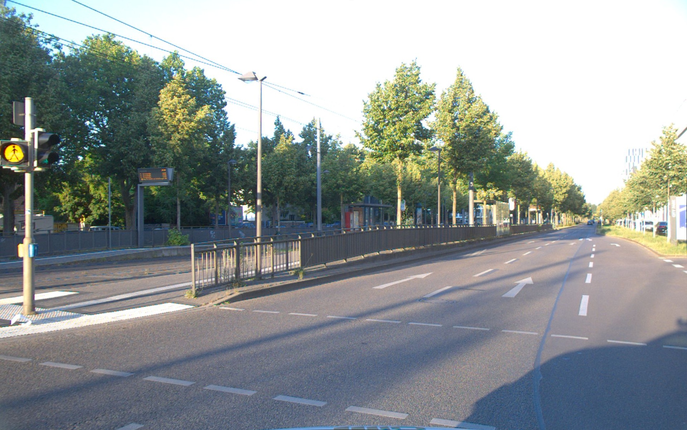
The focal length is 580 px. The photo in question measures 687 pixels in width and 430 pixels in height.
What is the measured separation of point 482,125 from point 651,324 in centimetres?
2465

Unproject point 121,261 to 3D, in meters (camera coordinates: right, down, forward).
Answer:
(-8.33, 1.76, 21.15)

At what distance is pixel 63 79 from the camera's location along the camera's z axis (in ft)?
131

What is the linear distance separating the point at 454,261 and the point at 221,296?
44.0 feet

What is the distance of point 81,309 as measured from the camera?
9.74m

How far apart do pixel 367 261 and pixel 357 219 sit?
1251 inches

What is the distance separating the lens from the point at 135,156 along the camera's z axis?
40160mm

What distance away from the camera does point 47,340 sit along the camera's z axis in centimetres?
745

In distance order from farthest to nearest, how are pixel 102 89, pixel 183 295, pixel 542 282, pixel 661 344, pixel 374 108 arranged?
pixel 102 89, pixel 374 108, pixel 542 282, pixel 183 295, pixel 661 344

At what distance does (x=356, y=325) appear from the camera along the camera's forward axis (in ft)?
28.4

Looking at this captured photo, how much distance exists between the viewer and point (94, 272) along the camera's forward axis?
16.6 meters

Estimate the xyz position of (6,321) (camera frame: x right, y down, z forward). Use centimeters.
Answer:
(-516, 158, 871)

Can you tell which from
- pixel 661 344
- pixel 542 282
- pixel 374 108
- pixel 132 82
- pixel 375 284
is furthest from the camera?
pixel 132 82

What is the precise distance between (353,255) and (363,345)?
1055 centimetres

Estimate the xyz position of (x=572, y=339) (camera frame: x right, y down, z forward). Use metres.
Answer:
(3.01, 1.64, 7.78)

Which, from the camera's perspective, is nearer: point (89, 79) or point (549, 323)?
point (549, 323)

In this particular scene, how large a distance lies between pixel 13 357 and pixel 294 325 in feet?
12.2

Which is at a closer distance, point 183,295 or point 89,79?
point 183,295

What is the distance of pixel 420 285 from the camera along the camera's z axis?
46.0ft

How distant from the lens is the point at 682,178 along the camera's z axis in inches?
1485

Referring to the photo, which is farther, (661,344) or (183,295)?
(183,295)

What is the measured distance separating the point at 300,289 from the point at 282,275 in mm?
1527

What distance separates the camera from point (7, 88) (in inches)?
1241
